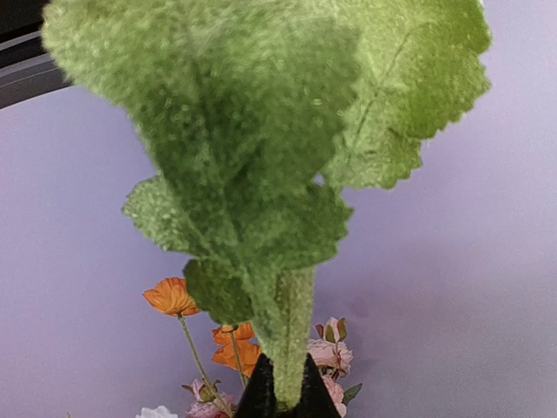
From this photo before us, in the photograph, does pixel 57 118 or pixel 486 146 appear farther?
pixel 57 118

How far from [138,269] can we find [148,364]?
23.8 cm

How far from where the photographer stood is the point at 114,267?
0.552 m

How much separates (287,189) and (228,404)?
1.042 ft

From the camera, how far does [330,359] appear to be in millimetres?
302

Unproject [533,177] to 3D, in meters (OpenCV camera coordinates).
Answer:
(0.210, -0.025, 0.180)

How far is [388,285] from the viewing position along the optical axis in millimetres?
333

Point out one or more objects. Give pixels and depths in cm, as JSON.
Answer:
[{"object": "fuzzy green leafy stem", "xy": [290, 322], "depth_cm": 6.4}]

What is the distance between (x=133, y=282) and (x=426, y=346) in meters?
0.560

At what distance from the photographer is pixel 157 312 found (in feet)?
1.959

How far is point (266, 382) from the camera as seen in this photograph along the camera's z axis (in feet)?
0.235

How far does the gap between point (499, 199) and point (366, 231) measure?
0.175 m

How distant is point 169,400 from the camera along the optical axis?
1.993 feet

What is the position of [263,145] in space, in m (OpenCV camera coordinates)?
(-0.003, -0.013, 0.060)

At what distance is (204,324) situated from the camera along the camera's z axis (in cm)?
62.6

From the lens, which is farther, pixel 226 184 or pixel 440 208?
pixel 440 208

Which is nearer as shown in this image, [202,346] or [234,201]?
[234,201]

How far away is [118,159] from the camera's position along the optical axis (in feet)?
1.780
